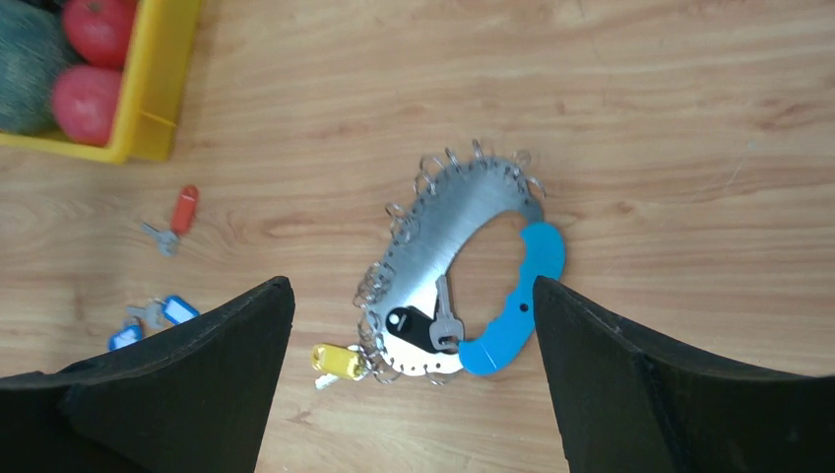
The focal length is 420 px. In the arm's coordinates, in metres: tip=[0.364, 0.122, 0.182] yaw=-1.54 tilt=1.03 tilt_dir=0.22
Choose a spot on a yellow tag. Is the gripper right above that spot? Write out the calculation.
Yellow tag: at (338, 360)
Spot straight below the gripper: (478, 286)
Gap right in the image ≈ -0.112 m
Gap up in the image ≈ -0.058 m
Image right, in the arm's axes = (cos(yaw), sin(yaw)) = (cos(-1.54), sin(-1.54)) = (0.031, -1.000)
Image up, in the arm's axes = (-sin(yaw), cos(yaw)) = (1.000, 0.031)
Move = gap right × image right + gap up × image up = -0.112 × (0.031, -1.000) + (-0.058) × (1.000, 0.031) = (-0.061, 0.110) m
Goal = tip + move = (0.364, 0.122) + (-0.061, 0.110) = (0.303, 0.232) m
Length of the move = √((-0.061)² + 0.110²) = 0.126 m
Lined up (within 0.02 m)? 0.126 ≥ 0.02, so no
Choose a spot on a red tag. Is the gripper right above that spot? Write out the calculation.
Red tag: at (189, 196)
Spot straight below the gripper: (478, 286)
Gap right in the image ≈ -0.273 m
Gap up in the image ≈ 0.085 m
Image right, in the arm's axes = (cos(yaw), sin(yaw)) = (cos(-1.54), sin(-1.54)) = (0.031, -1.000)
Image up, in the arm's axes = (-sin(yaw), cos(yaw)) = (1.000, 0.031)
Move = gap right × image right + gap up × image up = -0.273 × (0.031, -1.000) + 0.085 × (1.000, 0.031) = (0.077, 0.276) m
Goal = tip + move = (0.364, 0.122) + (0.077, 0.276) = (0.441, 0.398) m
Length of the move = √(0.077² + 0.276²) = 0.287 m
Lined up (within 0.02 m)? 0.287 ≥ 0.02, so no
